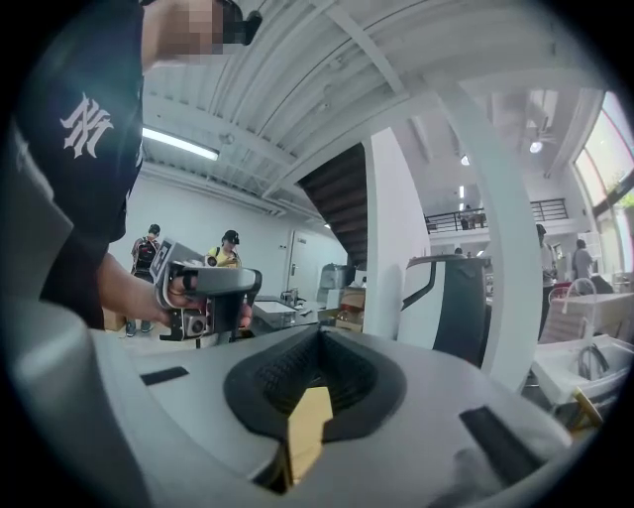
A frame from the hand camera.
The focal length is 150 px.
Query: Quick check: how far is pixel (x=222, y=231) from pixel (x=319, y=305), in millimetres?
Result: about 2439 mm
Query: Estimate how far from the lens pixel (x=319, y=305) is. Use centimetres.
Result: about 228.0 cm
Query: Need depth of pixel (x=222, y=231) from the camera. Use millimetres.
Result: about 2827 mm
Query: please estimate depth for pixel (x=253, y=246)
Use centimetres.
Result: about 323.2 cm
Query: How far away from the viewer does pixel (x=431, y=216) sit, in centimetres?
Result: about 540.3 cm
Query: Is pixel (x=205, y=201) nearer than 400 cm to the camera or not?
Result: yes
